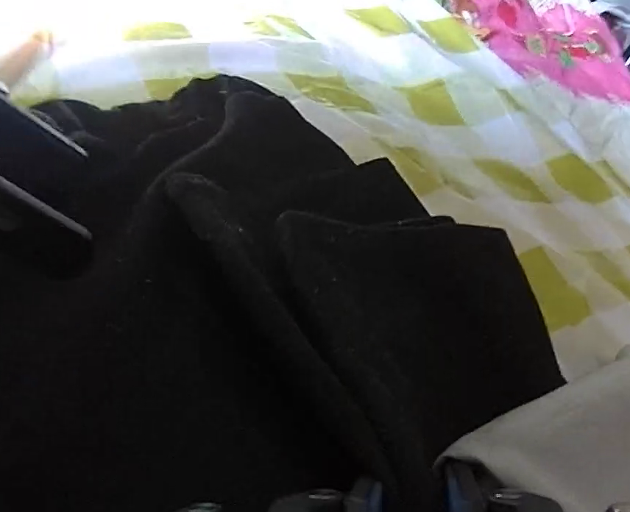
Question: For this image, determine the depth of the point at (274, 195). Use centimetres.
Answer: About 22.5 centimetres.

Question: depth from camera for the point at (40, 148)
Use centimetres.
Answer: Estimated at 17.2 centimetres.

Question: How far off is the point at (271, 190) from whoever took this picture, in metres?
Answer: Around 0.228 metres.

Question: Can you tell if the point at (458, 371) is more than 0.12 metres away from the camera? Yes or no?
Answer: yes

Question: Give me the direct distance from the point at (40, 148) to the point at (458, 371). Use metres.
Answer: Around 0.162 metres.

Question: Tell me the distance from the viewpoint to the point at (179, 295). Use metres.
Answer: I'd estimate 0.180 metres.

